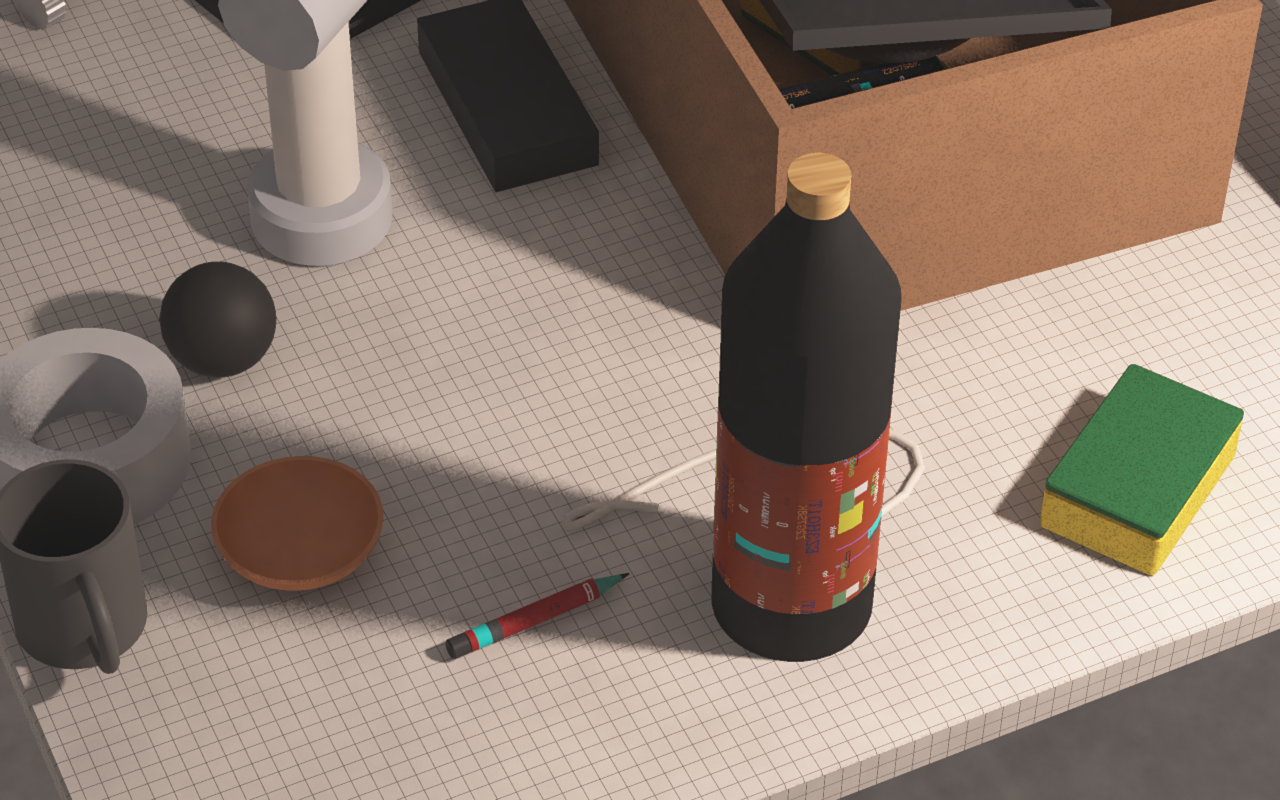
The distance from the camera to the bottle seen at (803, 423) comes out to 1.5 m.
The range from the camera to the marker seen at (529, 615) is 1.7 m.
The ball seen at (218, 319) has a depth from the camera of 1.8 m.
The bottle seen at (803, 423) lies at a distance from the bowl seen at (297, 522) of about 0.3 m.
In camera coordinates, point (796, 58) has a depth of 2.0 m.
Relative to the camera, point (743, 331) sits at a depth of 1.5 m.
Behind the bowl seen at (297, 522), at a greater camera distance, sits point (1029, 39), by 0.3 m.
